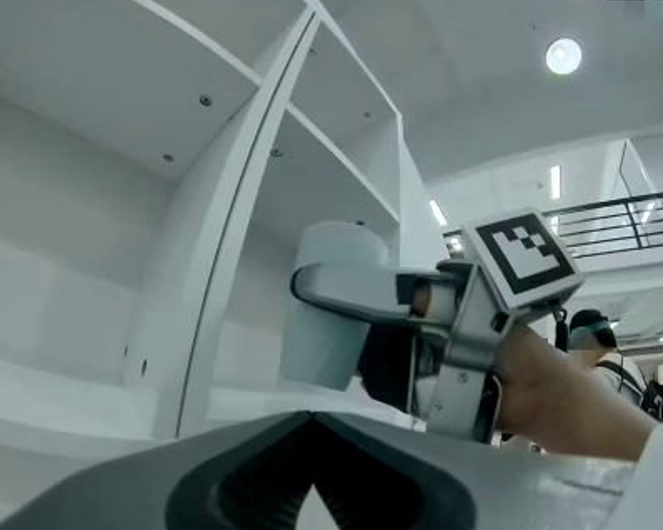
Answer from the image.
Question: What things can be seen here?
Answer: White shelves, a pale cylindrical object, a gripper with a black and white marker, a forearm, ceiling lights, a railing and a person in a dark cap.

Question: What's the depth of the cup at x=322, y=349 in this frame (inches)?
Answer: 6.4

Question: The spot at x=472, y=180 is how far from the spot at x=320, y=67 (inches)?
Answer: 177.1

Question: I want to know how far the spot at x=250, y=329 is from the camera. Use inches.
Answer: 16.6

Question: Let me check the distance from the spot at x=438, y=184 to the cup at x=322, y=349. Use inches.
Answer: 185.8

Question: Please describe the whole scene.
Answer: A hand-held gripper with a black and white square marker on it is holding a pale cylindrical object at a white shelving unit. A person's forearm reaches in from the right, and the gripper carrying the camera shows along the bottom edge. Behind is a bright indoor space with a railing on an upper level and a person in a dark cap.

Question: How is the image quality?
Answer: The scene is brightly lit with a cool tint, but the picture is a little soft and lacks fine detail.

